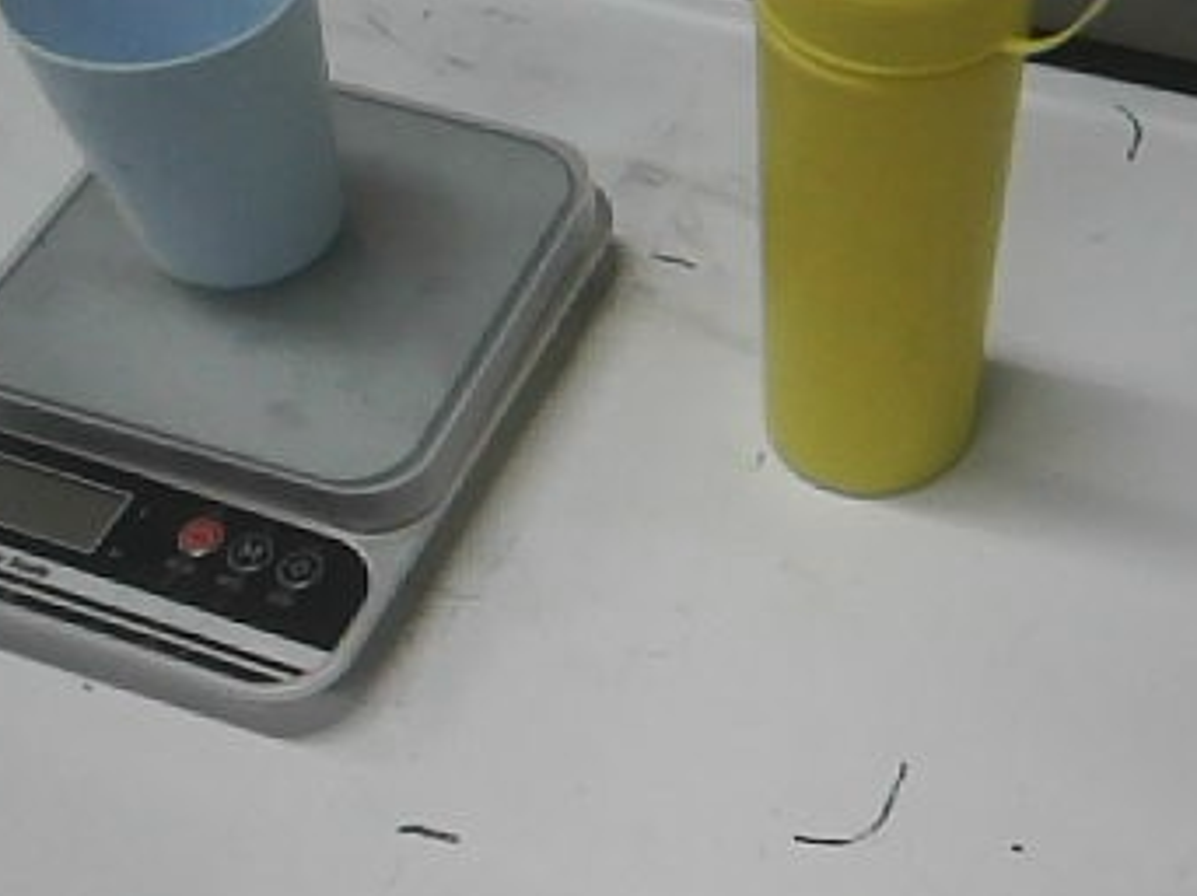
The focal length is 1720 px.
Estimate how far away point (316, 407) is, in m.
0.461
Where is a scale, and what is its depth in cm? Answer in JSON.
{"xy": [187, 495], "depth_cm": 46.2}
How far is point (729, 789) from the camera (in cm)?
44.5
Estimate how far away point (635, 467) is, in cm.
50.1
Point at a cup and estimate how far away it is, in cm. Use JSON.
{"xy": [155, 5], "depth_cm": 45.5}
